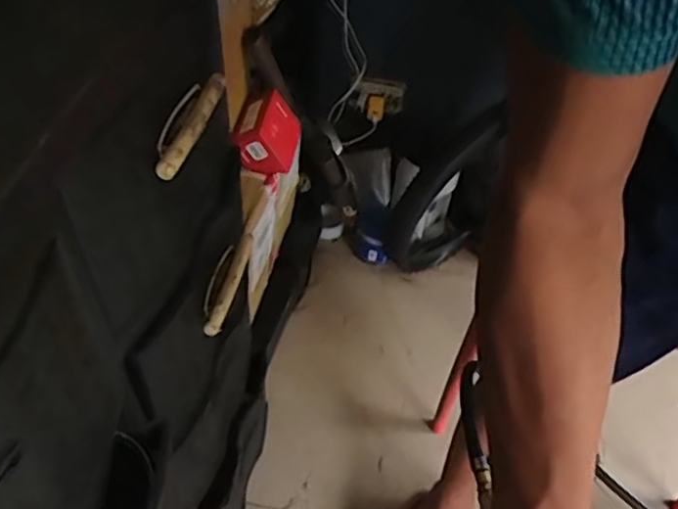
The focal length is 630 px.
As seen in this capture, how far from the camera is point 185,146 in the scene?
1.642ft

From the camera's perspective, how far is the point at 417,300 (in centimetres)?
139.1

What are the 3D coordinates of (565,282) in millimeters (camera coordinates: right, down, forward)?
(128, 16, 364)

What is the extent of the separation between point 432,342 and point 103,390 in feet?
3.06

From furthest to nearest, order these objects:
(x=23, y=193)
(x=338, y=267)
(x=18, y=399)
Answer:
(x=338, y=267) → (x=18, y=399) → (x=23, y=193)

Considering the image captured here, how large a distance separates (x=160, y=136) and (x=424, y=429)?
2.788ft

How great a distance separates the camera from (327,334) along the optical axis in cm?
131.0

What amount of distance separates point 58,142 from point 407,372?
104.2 cm

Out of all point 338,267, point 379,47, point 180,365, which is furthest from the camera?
point 338,267

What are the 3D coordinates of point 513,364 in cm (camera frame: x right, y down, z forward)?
(10.2, 6.5, 37.5)

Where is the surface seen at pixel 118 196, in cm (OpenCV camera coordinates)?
(-16.6, -4.4, 46.4)

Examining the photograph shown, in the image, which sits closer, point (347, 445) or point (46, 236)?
point (46, 236)

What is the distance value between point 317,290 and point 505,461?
996 mm

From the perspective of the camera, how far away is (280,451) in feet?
3.65

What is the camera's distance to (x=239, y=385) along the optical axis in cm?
93.6

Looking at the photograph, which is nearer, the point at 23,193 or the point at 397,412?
the point at 23,193

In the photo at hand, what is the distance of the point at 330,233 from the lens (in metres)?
1.52

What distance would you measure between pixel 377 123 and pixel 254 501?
0.80m

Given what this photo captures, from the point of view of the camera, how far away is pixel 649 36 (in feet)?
0.90

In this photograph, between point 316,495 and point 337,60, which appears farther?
point 337,60

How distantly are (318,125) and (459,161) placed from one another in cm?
27.8

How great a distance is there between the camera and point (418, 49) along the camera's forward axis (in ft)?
4.21

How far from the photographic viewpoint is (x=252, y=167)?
3.106ft
